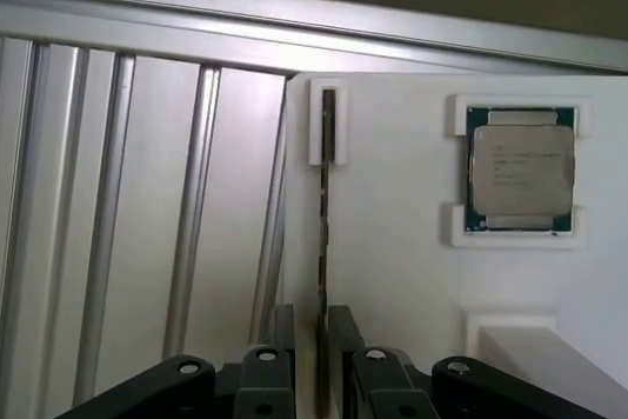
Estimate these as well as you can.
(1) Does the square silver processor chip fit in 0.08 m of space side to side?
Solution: Yes
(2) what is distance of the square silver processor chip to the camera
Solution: 0.190 m or so.
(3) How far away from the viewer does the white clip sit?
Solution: The depth is 0.180 m.
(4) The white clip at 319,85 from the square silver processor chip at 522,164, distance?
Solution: Straight line: 0.091 m.
